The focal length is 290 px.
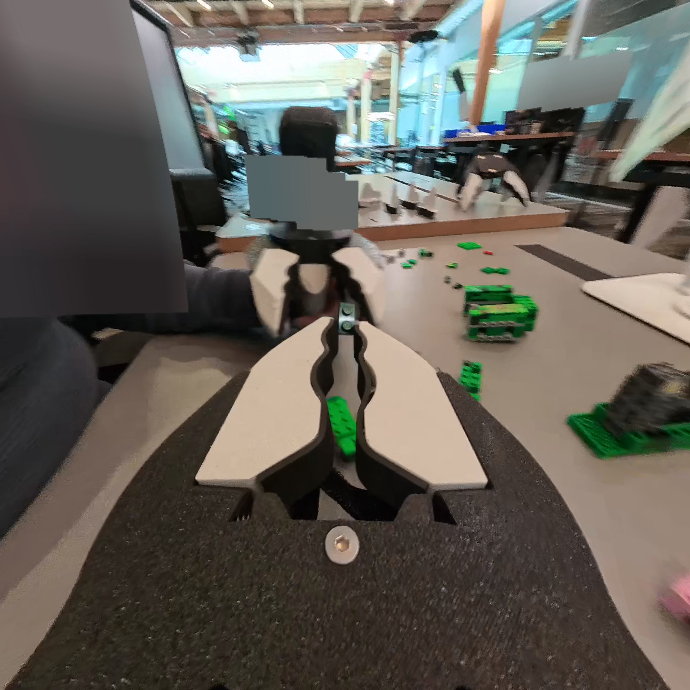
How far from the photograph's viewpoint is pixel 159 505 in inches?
2.30

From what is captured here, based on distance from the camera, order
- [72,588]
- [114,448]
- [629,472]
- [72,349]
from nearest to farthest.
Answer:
1. [72,588]
2. [629,472]
3. [114,448]
4. [72,349]

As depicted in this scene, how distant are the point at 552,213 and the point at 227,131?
6.056 meters

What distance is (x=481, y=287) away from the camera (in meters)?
0.327

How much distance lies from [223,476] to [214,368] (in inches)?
9.31

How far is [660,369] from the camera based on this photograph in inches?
6.59

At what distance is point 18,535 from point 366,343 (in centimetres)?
22.5

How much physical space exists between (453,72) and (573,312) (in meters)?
3.753

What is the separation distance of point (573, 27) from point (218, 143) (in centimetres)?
515.5

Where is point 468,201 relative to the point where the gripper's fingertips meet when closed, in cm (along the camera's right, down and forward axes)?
(28.2, -31.6, 51.5)

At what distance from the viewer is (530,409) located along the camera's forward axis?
0.222 metres

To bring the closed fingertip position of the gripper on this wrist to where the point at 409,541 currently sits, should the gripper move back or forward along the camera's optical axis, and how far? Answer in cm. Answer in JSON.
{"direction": "back", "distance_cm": 9.4}

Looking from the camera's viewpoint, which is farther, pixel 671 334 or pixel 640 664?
pixel 671 334

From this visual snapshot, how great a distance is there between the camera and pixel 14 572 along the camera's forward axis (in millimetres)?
147

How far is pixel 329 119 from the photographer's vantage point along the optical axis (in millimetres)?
205

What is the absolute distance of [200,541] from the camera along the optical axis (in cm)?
5.0

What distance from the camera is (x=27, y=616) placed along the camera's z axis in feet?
0.435

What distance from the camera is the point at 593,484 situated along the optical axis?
173 mm

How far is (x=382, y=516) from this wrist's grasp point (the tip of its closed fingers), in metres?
0.110

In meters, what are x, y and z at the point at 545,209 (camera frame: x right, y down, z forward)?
(0.461, -0.312, 0.666)

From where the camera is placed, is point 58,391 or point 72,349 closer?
point 58,391

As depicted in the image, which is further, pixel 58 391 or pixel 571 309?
pixel 571 309

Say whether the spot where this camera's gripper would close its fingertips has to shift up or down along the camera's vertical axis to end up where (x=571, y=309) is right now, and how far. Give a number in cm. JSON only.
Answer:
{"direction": "up", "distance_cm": 3.3}

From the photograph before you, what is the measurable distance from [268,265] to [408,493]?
0.586 feet

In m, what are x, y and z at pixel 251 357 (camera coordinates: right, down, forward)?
(-0.094, 0.012, 0.292)

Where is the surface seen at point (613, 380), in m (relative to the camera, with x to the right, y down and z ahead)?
(0.226, 0.030, 0.244)

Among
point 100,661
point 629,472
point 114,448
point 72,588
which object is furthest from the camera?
point 114,448
